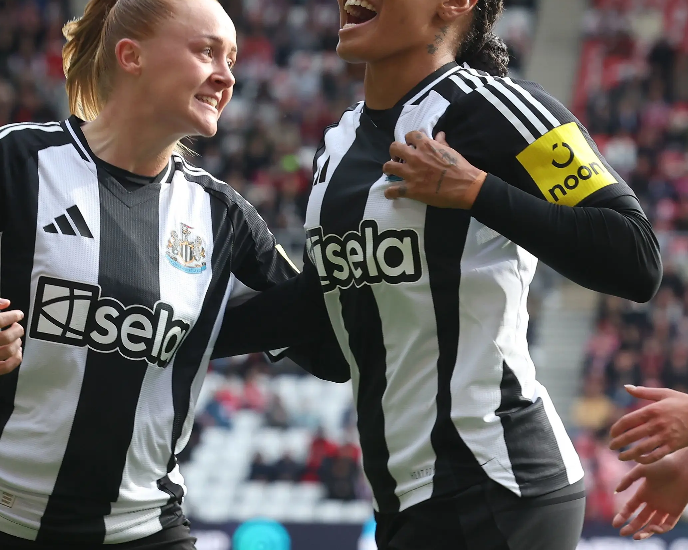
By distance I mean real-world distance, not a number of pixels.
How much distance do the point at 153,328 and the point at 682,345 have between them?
3416 centimetres

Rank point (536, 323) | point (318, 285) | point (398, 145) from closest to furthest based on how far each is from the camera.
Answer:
point (398, 145) → point (318, 285) → point (536, 323)

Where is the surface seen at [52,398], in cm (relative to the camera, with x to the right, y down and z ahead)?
(-73, 31, 774)

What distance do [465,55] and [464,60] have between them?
0.02 meters

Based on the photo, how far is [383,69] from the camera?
7436 mm

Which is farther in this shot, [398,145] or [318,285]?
[318,285]

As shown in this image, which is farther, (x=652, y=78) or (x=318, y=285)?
(x=652, y=78)

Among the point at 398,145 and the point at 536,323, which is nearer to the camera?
the point at 398,145

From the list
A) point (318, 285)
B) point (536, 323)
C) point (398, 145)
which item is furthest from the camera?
point (536, 323)

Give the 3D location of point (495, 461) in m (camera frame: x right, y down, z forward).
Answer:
(0.34, 0.42, 6.90)

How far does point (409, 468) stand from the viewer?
697cm

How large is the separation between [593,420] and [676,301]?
2562mm

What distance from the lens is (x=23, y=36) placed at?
171 ft

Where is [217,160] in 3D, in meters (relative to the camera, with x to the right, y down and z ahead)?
(-1.98, -1.79, 48.49)

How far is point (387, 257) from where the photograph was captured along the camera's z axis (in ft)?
23.1

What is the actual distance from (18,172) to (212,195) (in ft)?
2.59

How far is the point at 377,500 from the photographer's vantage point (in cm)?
718

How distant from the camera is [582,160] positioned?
6.94 metres

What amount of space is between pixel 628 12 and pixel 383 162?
154 feet

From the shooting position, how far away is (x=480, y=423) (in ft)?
22.7

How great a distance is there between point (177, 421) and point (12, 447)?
0.53 m

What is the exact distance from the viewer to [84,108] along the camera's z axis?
28.5 feet

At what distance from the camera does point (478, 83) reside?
23.6ft
